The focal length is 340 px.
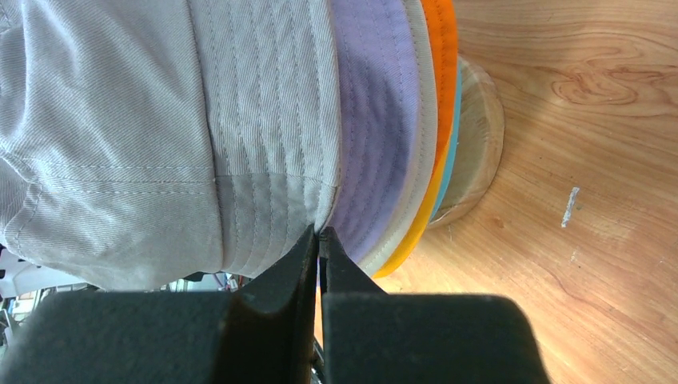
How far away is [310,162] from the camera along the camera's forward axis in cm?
13.2

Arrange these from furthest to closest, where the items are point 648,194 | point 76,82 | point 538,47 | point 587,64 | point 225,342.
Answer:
point 538,47
point 587,64
point 648,194
point 76,82
point 225,342

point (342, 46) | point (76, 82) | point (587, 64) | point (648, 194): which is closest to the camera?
point (76, 82)

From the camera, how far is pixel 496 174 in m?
0.25

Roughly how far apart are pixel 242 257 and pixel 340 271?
7.2 cm

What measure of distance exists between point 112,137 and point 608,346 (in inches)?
10.44

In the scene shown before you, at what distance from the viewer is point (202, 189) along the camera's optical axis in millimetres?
127

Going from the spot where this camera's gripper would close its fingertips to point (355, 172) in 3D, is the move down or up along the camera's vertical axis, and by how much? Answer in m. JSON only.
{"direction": "up", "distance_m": 0.027}

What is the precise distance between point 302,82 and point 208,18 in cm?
4.1

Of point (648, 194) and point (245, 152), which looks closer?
point (245, 152)

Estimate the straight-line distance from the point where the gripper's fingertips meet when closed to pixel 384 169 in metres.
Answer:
0.04

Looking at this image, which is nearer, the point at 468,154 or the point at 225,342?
the point at 225,342

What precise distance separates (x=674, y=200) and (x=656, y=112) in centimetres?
4.7

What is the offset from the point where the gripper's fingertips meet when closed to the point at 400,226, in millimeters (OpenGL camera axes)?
(37, 2, -16)

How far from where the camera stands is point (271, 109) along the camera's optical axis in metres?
0.13

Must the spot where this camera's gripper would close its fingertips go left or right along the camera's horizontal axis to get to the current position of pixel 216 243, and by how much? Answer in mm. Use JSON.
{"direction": "left", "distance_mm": 43}

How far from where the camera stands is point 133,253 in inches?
5.15

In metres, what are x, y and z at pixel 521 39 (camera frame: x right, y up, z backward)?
(0.130, 0.105, -0.238)

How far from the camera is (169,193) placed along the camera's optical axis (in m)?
0.12

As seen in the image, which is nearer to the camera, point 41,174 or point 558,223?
point 41,174

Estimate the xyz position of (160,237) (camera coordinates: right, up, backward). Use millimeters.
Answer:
(-67, -18, -131)

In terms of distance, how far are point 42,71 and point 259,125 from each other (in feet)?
0.23

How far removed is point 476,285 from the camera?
0.26m

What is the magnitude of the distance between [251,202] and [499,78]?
210mm

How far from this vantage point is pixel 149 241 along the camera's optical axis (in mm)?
130

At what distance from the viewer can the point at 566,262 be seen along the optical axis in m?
0.21

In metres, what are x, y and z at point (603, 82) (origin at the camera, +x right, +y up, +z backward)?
(0.156, 0.063, -0.198)
